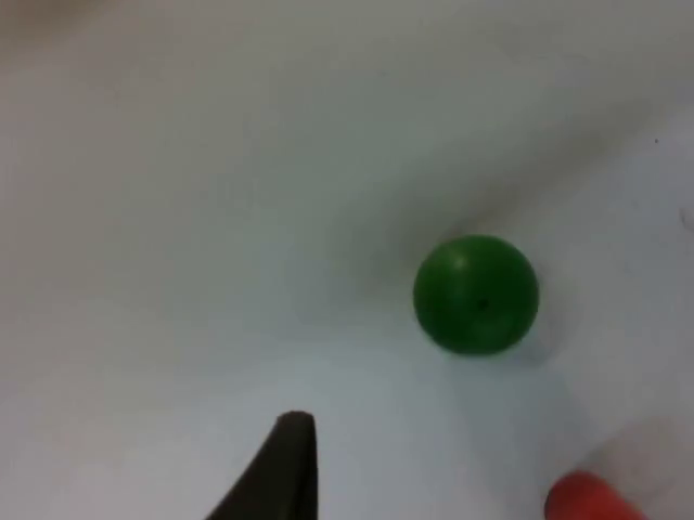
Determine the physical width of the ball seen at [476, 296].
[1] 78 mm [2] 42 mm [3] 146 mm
2
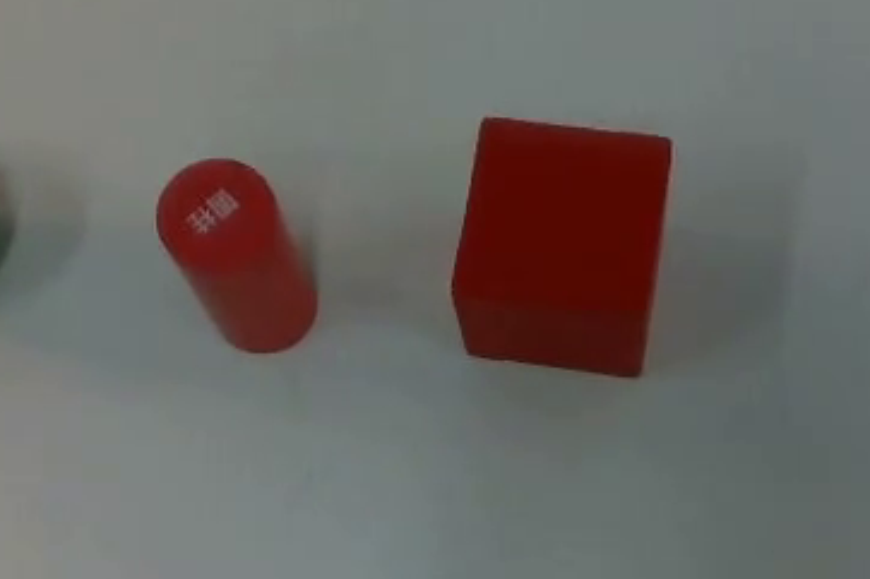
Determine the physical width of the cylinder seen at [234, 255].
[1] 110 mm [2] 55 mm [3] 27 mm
3
